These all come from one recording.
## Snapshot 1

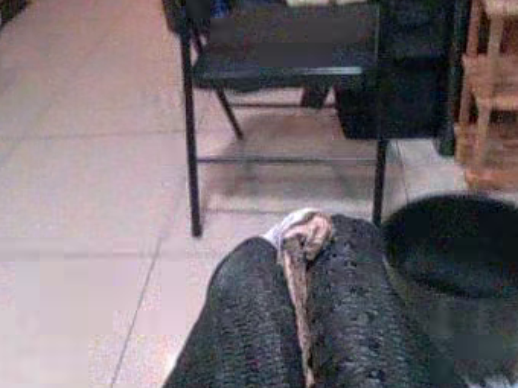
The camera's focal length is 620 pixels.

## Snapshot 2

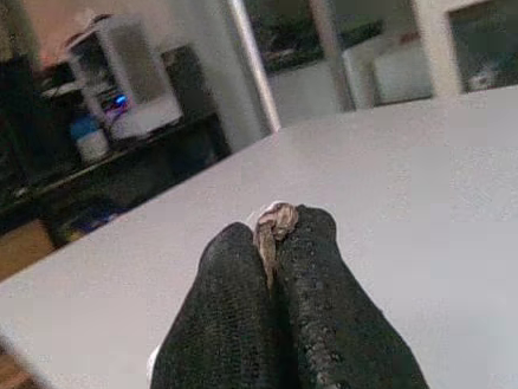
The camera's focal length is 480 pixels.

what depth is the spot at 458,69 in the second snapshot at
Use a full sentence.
Measured from the camera, the spot at 458,69 in the second snapshot is 105.5 cm away.
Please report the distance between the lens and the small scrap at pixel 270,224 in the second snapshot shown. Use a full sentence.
In camera coordinates, the small scrap at pixel 270,224 in the second snapshot shown has a depth of 10.3 cm.
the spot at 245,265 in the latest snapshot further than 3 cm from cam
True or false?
True
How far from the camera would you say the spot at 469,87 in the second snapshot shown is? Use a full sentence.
Relative to the camera, the spot at 469,87 in the second snapshot shown sits at a depth of 106.9 cm.
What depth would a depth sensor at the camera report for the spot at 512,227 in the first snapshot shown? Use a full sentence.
From the lens, the spot at 512,227 in the first snapshot shown is about 91.3 cm away.
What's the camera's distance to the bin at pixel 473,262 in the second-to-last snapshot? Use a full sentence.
The depth of the bin at pixel 473,262 in the second-to-last snapshot is 98.0 cm.
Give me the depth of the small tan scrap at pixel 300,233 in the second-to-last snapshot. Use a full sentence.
Relative to the camera, the small tan scrap at pixel 300,233 in the second-to-last snapshot sits at a depth of 9.4 cm.
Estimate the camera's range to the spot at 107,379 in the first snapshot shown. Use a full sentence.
The spot at 107,379 in the first snapshot shown has a depth from the camera of 100.5 cm.
